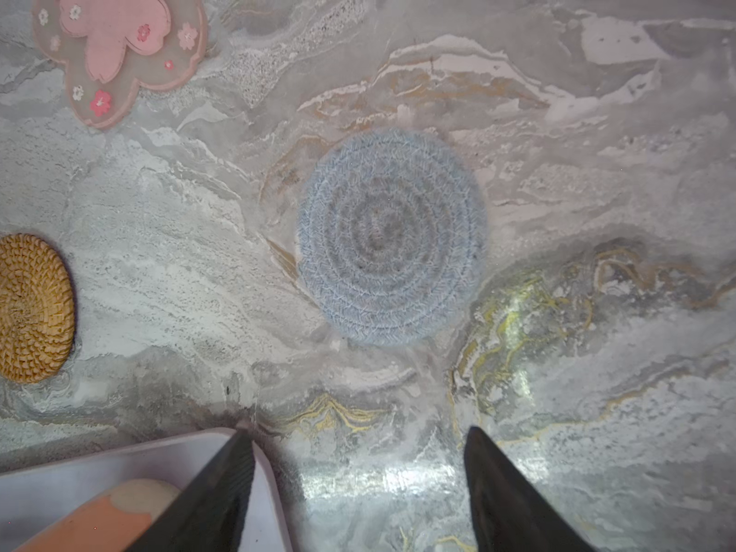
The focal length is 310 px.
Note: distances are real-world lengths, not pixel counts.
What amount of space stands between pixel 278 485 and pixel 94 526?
0.096 m

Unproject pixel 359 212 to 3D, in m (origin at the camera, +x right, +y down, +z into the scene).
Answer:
(-0.005, -0.033, 0.172)

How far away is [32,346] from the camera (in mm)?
226

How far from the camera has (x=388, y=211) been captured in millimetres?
169

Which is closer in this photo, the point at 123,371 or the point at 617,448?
the point at 617,448

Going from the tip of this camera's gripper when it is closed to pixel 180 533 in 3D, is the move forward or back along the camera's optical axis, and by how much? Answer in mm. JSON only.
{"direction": "back", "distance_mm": 35}

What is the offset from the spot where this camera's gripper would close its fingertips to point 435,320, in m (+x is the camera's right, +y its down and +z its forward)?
(0.040, -0.027, 0.072)

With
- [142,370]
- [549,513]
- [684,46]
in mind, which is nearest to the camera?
[549,513]

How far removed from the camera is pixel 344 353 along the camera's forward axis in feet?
0.590

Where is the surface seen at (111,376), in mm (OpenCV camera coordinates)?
(-187, 68, 217)

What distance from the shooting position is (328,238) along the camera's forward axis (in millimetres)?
174

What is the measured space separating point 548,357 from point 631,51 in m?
0.137

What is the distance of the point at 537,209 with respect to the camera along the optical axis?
15.6cm

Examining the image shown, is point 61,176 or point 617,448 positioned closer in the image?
point 617,448

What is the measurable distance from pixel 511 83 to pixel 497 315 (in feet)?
0.355

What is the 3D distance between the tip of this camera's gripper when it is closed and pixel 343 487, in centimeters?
10.9

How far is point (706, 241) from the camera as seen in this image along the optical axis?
14.3cm

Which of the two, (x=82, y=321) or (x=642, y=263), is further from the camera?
(x=82, y=321)

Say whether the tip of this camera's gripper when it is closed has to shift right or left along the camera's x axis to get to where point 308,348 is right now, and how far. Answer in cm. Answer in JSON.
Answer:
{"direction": "left", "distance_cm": 3.2}

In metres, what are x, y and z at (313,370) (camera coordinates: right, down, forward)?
(-0.033, 0.052, 0.184)

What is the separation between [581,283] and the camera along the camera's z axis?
6.04 inches

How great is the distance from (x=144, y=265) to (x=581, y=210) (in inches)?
10.32

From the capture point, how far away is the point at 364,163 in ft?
0.556

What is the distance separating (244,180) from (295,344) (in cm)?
9.9

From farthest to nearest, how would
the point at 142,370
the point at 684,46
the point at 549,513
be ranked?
1. the point at 142,370
2. the point at 684,46
3. the point at 549,513

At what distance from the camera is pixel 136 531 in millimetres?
166

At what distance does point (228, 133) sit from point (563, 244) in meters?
0.197
